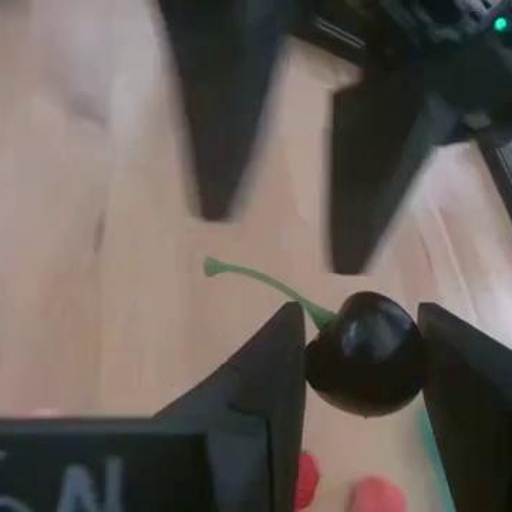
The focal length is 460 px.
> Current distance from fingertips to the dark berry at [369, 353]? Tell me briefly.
The dark berry at [369, 353] is 15 mm away.
